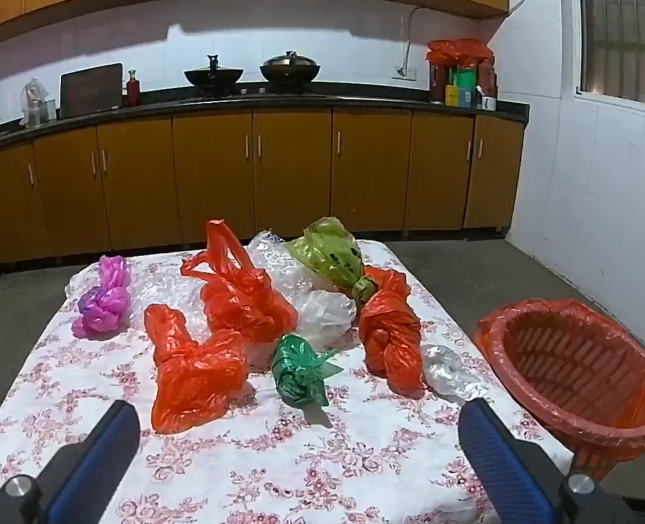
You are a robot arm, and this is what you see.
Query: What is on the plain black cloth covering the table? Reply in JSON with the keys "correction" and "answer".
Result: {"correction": "The cloth is not plain black; it is white with a pink floral pattern.", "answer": "knotted plastic bags"}
Query: More than 70 cm between the camera and the knotted purple bag at (104, 298)? Return a boolean.
Result: False
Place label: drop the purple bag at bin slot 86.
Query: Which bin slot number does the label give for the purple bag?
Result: The label gives bin slot 86.
Query: Looking at this photo, is the taller orange bag at (241, 294) or the spot at (492, 335) farther from where the picture was taken? Answer in a sentence.
Result: The spot at (492, 335) is the farther one.
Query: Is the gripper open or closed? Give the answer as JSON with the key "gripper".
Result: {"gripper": "open"}
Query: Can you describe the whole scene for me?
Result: A table with a floral cloth holds a pile of knotted plastic bags in several colours, with a basket-like bin standing to its right. Behind it is a kitchen with brown cabinets, a dark countertop and two dark pans with lids.
Query: I wonder if the floral tablecloth at (241, 491) is further away from the camera than the small green bag at (300, 367). Return a boolean.
Result: False
Query: How far away does the spot at (567, 71) sit from the point where this was shot? Tell me briefly.
Result: Maybe 160.1 cm.
